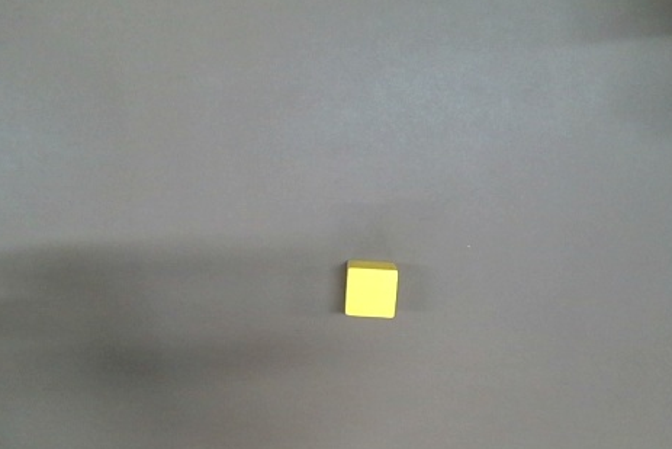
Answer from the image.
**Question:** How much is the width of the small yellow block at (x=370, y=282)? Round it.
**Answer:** approximately 5 cm

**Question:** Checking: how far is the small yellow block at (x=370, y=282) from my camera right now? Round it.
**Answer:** approximately 55 cm

